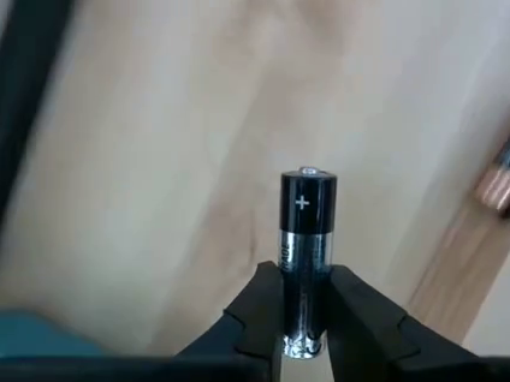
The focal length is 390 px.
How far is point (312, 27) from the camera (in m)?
0.173
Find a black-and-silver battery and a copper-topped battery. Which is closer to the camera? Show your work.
Black-and-silver battery: at (308, 184), depth ≈ 9.2 cm
Copper-topped battery: at (503, 179), depth ≈ 15.8 cm
Depths: 9.2 < 15.8
Answer: black-and-silver battery
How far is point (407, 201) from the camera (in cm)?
17.2
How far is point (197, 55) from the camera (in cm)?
18.1
